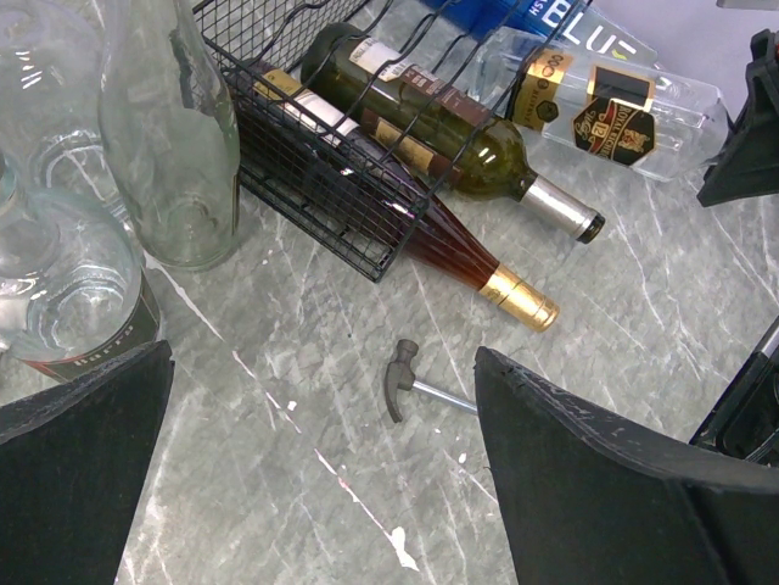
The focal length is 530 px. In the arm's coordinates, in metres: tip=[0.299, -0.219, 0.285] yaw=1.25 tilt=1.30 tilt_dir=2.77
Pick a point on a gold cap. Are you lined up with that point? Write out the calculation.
Gold cap: pixel (506, 291)
Going straight down, the gripper lands at: (270, 460)
Gap right in the image ≈ 0.175 m
Gap up in the image ≈ 0.129 m
Image right, in the arm's axes = (cos(yaw), sin(yaw)) = (cos(1.25), sin(1.25)) = (0.315, 0.949)
Image up, in the arm's axes = (-sin(yaw), cos(yaw)) = (-0.949, 0.315)
Move = gap right × image right + gap up × image up = 0.175 × (0.315, 0.949) + 0.129 × (-0.949, 0.315) = (-0.067, 0.207) m
Target = tip + move = (0.299, -0.219) + (-0.067, 0.207) = (0.232, -0.012) m
Length of the move = √((-0.067)² + 0.207²) = 0.218 m
Lined up (within 0.02 m)? 0.218 ≥ 0.02, so no
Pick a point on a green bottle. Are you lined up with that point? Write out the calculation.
Green bottle: pixel (346, 55)
Going straight down, the gripper lands at: (270, 460)
Gap right in the image ≈ 0.037 m
Gap up in the image ≈ 0.319 m
Image right, in the arm's axes = (cos(yaw), sin(yaw)) = (cos(1.25), sin(1.25)) = (0.315, 0.949)
Image up, in the arm's axes = (-sin(yaw), cos(yaw)) = (-0.949, 0.315)
Move = gap right × image right + gap up × image up = 0.037 × (0.315, 0.949) + 0.319 × (-0.949, 0.315) = (-0.291, 0.136) m
Target = tip + move = (0.299, -0.219) + (-0.291, 0.136) = (0.008, -0.083) m
Length of the move = √((-0.291)² + 0.136²) = 0.321 m
Lined up (within 0.02 m)? 0.321 ≥ 0.02, so no
